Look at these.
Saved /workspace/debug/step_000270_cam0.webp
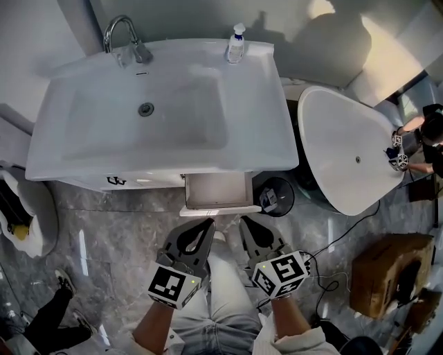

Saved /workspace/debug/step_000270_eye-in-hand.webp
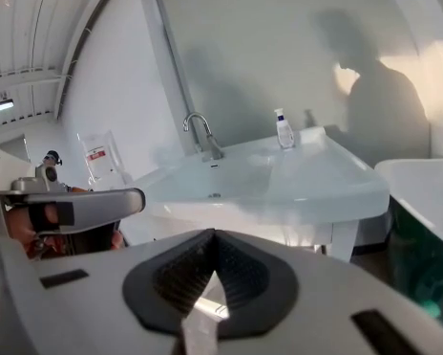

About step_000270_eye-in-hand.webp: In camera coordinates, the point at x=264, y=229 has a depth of 11in.
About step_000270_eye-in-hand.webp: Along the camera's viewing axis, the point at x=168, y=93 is 29in out.
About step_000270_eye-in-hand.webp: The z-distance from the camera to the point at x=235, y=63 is 25in.
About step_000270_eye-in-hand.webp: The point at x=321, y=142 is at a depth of 18in.
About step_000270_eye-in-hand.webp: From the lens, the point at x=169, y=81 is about 29in away.
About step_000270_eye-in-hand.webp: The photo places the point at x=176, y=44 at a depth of 27in.
